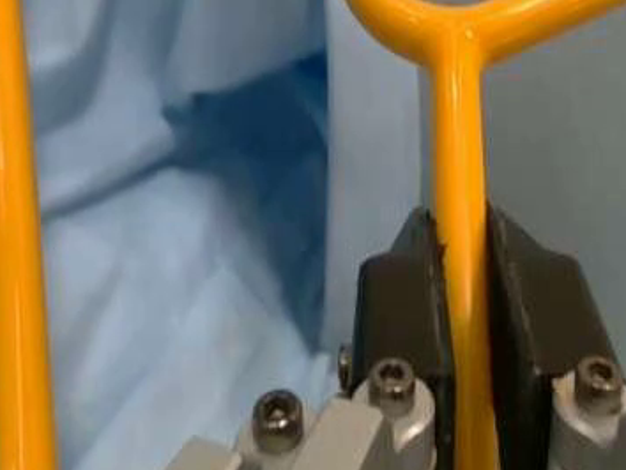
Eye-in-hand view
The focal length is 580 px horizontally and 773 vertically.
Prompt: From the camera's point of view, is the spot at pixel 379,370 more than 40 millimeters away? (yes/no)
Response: yes

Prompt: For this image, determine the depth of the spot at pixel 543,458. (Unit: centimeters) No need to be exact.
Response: 9

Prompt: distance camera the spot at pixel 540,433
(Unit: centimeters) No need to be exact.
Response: 9

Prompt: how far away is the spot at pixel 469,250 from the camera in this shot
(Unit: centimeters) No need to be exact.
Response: 12

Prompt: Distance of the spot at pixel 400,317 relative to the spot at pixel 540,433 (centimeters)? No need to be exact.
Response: 3

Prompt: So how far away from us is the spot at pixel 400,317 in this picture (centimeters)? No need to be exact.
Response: 10

